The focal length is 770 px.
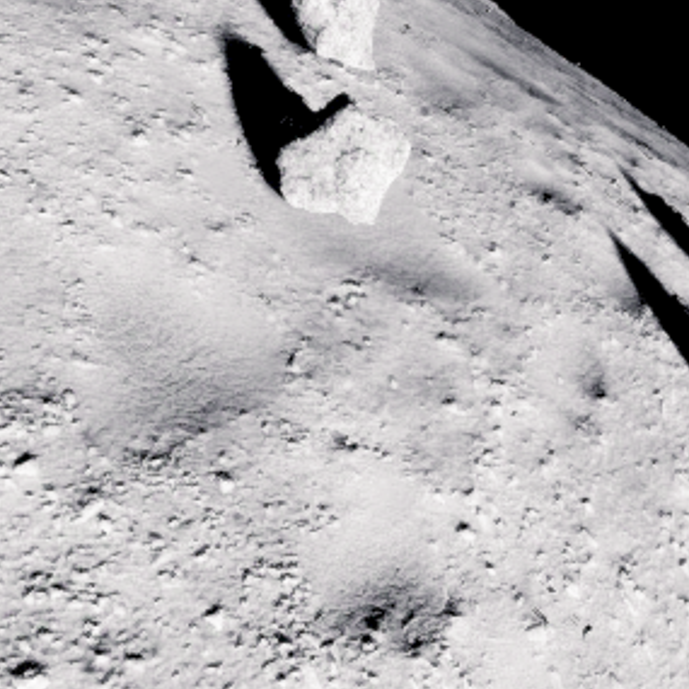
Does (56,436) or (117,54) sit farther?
(117,54)

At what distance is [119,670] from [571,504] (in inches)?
102

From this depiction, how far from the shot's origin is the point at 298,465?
3216 millimetres

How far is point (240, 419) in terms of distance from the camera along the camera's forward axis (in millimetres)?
3190

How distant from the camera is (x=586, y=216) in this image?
21.5ft

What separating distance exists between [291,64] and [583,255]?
2.57 m

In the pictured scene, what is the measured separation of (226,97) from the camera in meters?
4.54

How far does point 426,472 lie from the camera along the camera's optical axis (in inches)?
142

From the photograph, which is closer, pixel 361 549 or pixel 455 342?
pixel 361 549

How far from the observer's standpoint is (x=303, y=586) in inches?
114

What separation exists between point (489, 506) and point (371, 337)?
1.03 meters

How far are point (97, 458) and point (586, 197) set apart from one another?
5.31 m

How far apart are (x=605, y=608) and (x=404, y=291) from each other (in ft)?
6.42

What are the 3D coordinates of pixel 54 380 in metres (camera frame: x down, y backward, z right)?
(0.14, -2.83, -1.07)

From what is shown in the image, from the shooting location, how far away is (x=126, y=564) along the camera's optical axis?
101 inches

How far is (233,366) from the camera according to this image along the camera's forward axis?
132 inches

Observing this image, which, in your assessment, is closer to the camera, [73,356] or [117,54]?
[73,356]

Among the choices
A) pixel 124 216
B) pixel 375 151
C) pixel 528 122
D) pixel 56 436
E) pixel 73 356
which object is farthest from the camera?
pixel 528 122

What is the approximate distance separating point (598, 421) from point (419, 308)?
1334 mm

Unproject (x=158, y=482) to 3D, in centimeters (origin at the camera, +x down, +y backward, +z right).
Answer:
(52, -281, -69)

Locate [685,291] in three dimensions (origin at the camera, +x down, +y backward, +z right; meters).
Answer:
(-0.43, -6.78, 2.93)

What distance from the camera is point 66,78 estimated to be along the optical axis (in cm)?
389

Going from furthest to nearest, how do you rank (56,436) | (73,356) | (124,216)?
1. (124,216)
2. (73,356)
3. (56,436)
